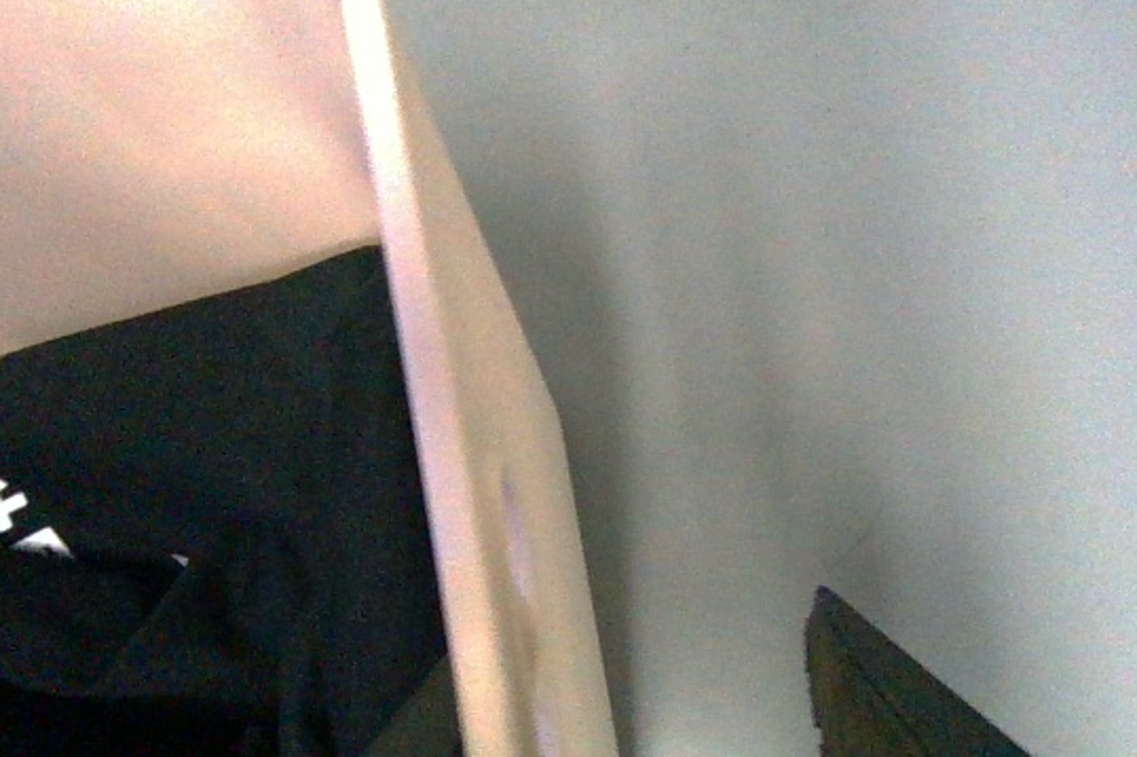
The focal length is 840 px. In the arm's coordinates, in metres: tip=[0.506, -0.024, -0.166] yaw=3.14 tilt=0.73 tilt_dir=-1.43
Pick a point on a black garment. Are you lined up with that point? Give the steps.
Black garment: at (134, 607)
Where the gripper would land if lowered straight down: (668, 601)
Error right in the image ≈ -0.156 m
Error up in the image ≈ -0.003 m
Image right, in the arm's axes = (cos(yaw), sin(yaw)) = (cos(3.14), sin(3.14)) = (-1.000, 0.002)
Image up, in the arm's axes = (-sin(yaw), cos(yaw)) = (-0.002, -1.000)
Move = error right × image right + error up × image up = -0.156 × (-1.000, 0.002) + (-0.003) × (-0.002, -1.000) = (0.156, 0.003) m
Goal = tip + move = (0.506, -0.024) + (0.156, 0.003) = (0.662, -0.021) m
Length of the move = √(0.156² + 0.003²) = 0.156 m
Lined up (within 0.02 m)? 0.156 ≥ 0.02, so no
